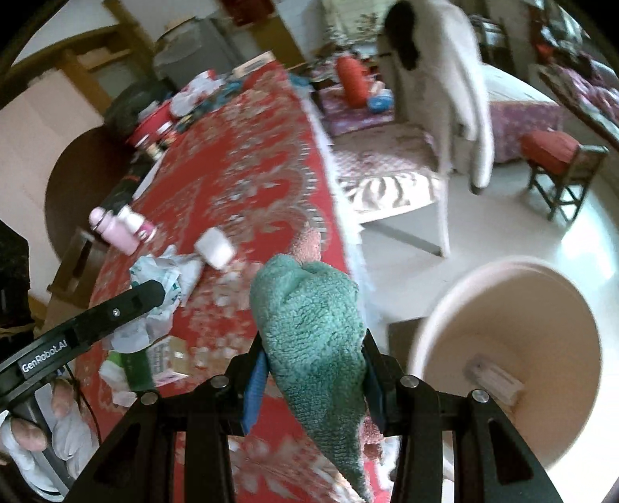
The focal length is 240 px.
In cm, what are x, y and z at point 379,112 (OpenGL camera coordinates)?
(34.5, 69.7, -103.2)

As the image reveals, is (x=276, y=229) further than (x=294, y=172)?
No

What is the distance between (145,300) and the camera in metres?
0.133

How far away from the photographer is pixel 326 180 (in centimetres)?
37.9

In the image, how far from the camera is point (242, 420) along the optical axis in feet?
0.192

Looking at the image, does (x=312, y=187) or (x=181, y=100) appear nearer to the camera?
(x=312, y=187)

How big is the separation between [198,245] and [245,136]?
0.414 meters

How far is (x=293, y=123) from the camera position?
0.527m

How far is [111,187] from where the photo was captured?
3.717ft

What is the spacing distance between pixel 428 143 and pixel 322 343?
897 millimetres

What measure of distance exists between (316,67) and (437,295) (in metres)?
2.278

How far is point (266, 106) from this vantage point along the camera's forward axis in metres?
0.665

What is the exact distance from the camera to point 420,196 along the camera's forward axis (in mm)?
704

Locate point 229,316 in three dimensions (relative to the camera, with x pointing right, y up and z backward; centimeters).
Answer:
(-9.6, -7.6, -27.5)

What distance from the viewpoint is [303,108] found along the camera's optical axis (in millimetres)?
584

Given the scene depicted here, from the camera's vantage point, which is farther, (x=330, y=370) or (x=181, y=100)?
(x=181, y=100)

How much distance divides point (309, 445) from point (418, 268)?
984 mm

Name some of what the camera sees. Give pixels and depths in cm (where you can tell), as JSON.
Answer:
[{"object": "white coat", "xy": [457, 88]}, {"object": "green fluffy cloth", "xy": [311, 321], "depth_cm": 9.4}, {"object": "beige round bin", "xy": [505, 349], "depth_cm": 32.8}, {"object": "green-white box", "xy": [149, 361], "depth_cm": 25.1}, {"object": "small whitish box", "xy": [495, 378], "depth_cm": 29.7}, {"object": "red stool", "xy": [556, 159]}]
